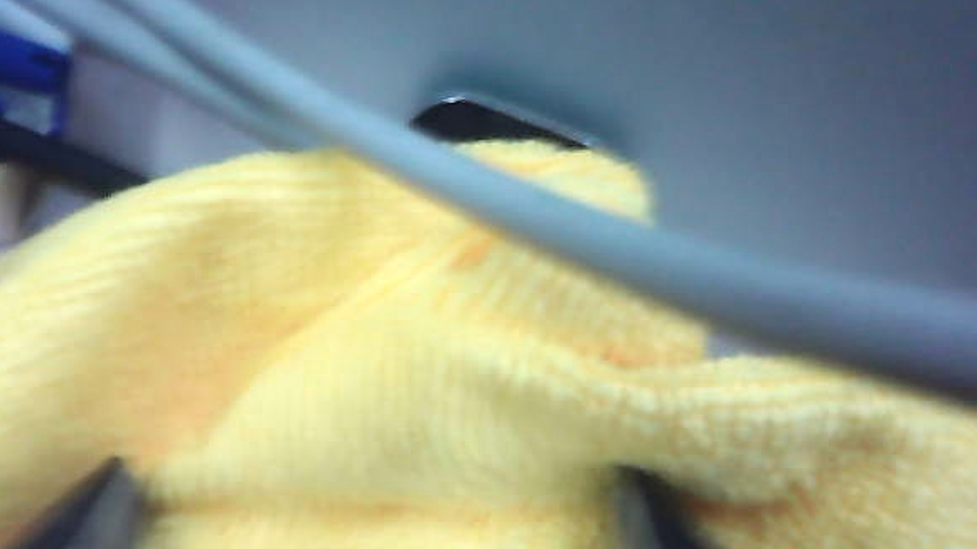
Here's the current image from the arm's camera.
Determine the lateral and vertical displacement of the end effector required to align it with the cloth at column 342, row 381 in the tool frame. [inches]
left by 0.2 inches and up by 0.4 inches
